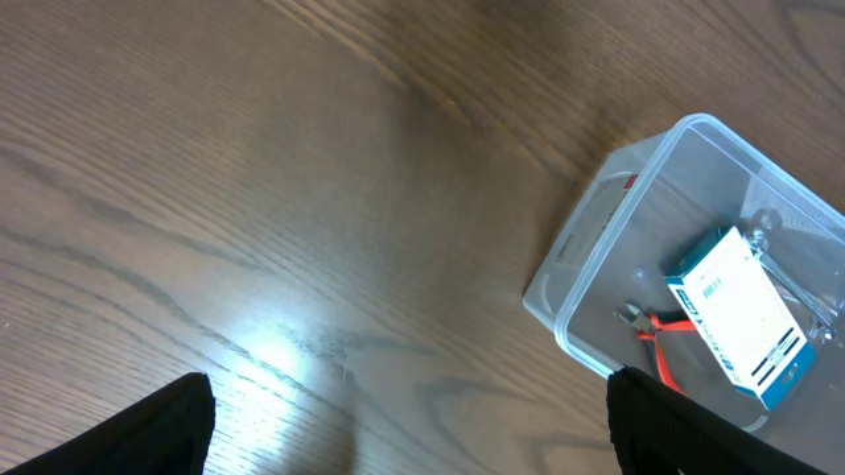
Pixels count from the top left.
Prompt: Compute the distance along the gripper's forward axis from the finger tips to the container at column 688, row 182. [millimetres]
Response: Approximately 296 millimetres

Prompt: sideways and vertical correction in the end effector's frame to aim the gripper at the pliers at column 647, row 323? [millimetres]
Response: Right 203 millimetres / down 169 millimetres

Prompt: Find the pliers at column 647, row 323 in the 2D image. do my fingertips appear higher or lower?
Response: Lower

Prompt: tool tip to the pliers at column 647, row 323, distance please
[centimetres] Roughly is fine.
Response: Approximately 36 centimetres

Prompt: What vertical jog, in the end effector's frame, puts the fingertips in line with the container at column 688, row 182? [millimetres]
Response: Down 52 millimetres

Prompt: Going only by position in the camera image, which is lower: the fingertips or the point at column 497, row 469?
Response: The point at column 497, row 469

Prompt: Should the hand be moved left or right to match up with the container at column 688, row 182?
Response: Right

